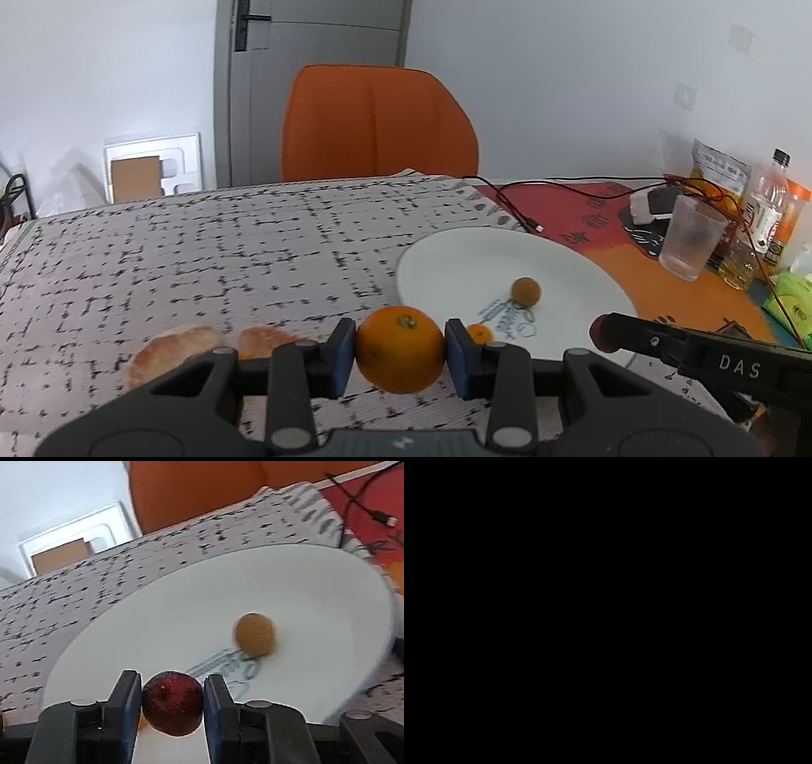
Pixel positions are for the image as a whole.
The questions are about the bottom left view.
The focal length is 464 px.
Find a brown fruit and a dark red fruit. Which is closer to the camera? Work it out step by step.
Brown fruit: at (256, 634), depth ~ 26.6 cm
Dark red fruit: at (173, 704), depth ~ 12.2 cm
Comparison: 12.2 < 26.6
Closer to the camera: dark red fruit
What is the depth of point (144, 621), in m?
0.327
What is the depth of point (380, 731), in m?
0.081
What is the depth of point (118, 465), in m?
1.746
